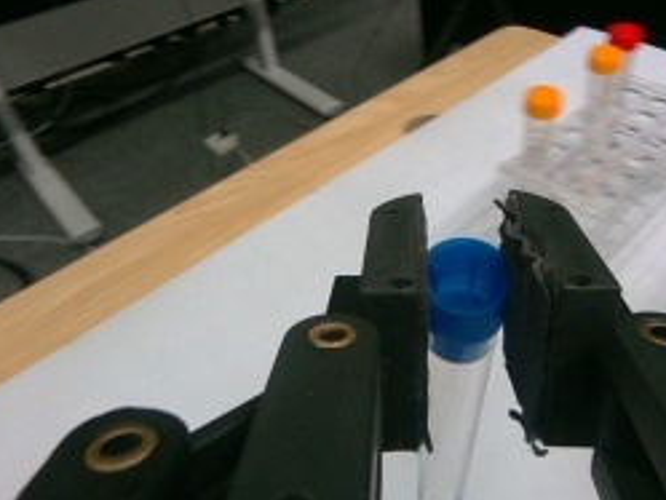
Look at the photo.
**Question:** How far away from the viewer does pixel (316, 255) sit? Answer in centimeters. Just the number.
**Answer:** 42.2

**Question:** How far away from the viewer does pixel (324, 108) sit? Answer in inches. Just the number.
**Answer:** 68.0

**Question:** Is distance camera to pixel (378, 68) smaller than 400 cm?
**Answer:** Yes.

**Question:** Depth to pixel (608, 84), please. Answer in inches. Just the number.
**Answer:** 13.7

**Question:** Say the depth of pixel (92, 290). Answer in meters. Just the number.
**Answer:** 0.459

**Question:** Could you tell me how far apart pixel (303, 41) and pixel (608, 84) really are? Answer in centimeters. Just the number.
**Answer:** 191.7

